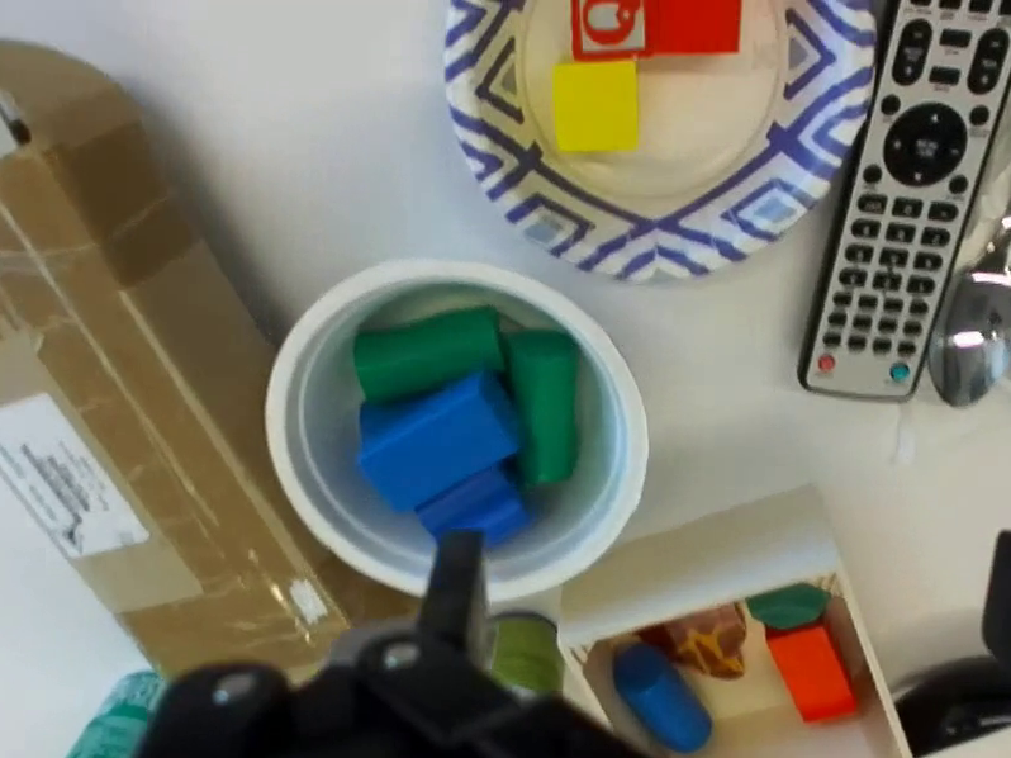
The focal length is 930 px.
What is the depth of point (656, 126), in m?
0.367
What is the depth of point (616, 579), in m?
0.425
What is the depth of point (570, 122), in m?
0.346
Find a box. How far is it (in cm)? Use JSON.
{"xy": [710, 559], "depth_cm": 41.1}
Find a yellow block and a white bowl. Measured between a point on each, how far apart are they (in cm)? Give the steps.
Yellow block: at (597, 107), depth: about 34.3 cm
White bowl: at (616, 508), depth: about 36.7 cm
Gap in the image plane: about 15.0 cm
Depth gap = 36.7 - 34.3 = 2.4 cm
Total distance = sqrt(gap in the image plane^2 + depth gap^2) = sqrt(15.0^2 + 2.4^2) = 15.2 cm
